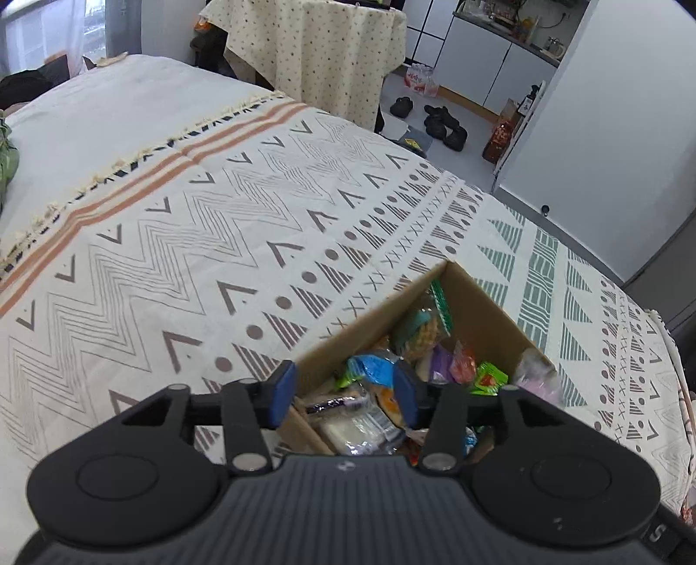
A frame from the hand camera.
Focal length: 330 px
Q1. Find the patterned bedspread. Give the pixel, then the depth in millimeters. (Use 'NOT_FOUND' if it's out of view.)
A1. <218, 244>, 364 mm

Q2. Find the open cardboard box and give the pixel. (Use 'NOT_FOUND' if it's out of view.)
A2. <483, 313>

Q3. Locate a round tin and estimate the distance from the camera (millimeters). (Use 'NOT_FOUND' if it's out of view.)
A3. NOT_FOUND

